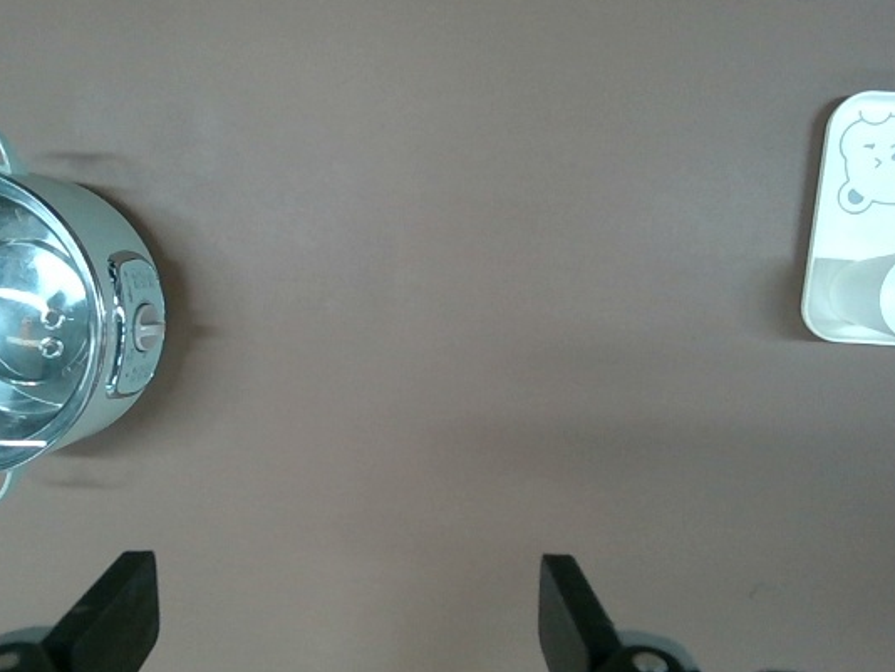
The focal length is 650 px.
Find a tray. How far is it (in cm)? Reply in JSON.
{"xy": [862, 220], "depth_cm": 58.2}
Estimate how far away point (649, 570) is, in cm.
63.2
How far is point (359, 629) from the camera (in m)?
0.652
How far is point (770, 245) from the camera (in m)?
0.592
